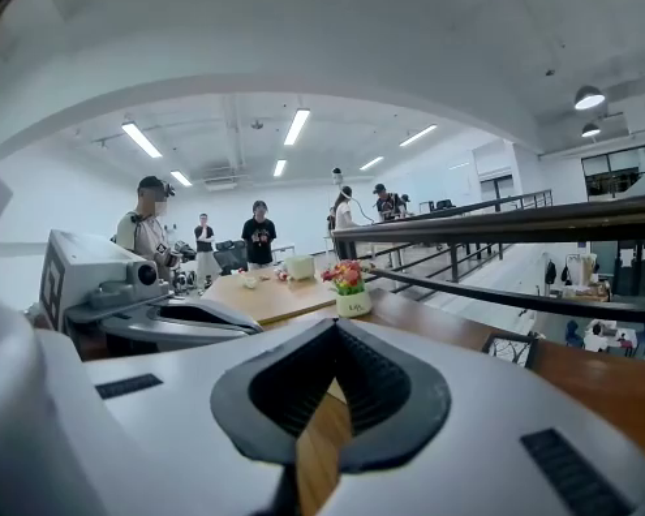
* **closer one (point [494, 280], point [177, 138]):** Point [494, 280]
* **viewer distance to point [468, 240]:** 0.5 meters
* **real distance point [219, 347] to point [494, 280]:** 2.8 meters
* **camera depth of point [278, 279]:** 1.3 meters
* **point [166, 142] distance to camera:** 3.1 meters
